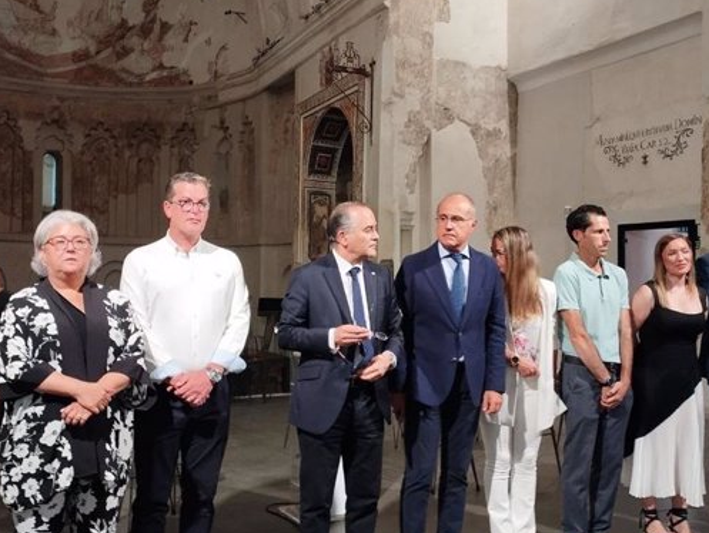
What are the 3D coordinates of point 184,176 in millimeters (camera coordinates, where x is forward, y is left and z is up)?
(3380, 752, 401)

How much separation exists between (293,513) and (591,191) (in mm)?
7062

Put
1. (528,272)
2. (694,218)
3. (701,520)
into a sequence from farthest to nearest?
(694,218) > (701,520) > (528,272)

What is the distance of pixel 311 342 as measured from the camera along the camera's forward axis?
11.1 ft

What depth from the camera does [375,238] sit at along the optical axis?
3610mm

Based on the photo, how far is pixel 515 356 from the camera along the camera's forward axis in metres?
4.11

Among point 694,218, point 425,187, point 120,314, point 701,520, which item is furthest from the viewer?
point 425,187

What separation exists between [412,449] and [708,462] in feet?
13.5

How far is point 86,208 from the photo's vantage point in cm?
1641

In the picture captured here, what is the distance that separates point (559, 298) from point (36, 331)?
2738 mm

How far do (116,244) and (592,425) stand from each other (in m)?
13.9

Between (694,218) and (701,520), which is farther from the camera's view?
(694,218)

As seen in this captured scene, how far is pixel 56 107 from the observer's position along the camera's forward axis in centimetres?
1594

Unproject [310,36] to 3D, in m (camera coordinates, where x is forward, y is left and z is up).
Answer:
(13.12, 0.76, 3.95)

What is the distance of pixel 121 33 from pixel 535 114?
372 inches

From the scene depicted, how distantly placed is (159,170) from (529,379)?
550 inches

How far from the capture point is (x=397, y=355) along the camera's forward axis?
3.59m

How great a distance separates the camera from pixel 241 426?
8.70 m

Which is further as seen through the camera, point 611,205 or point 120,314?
point 611,205

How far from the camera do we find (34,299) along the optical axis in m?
2.81

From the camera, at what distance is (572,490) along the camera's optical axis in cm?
424

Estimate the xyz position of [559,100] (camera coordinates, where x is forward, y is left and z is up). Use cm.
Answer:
(1112, -294, 238)
